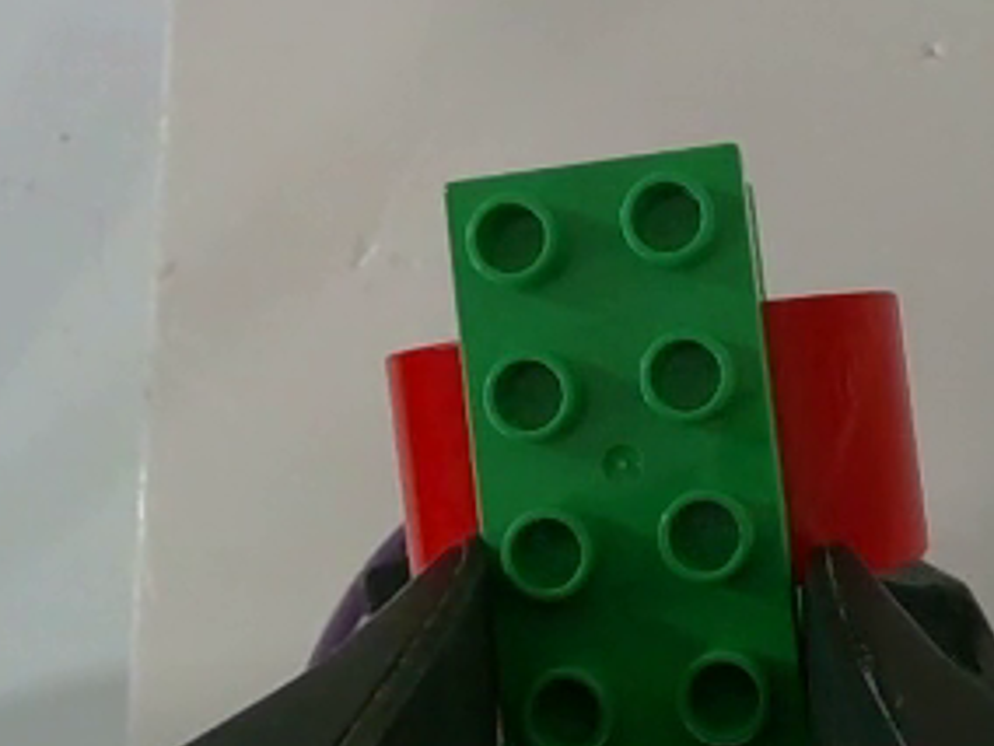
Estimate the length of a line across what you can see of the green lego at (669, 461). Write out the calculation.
Physical size ≈ 3.0 cm
Endpoints: (476, 483), (775, 450)
Size in the image = √((775 - 476)² + (483 - 450)²) = 301 px
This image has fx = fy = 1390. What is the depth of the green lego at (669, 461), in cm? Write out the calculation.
Depth = focal length × physical size / size in the image = 1390 × 3.0 / 301 = 13.9 cm
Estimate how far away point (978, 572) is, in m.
0.726
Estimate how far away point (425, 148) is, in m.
0.691
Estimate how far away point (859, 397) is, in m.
0.151
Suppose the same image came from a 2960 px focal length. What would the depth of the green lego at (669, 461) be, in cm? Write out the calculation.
Depth = focal length × physical size / size in the image = 2960 × 3.0 / 301 = 29.5 cm
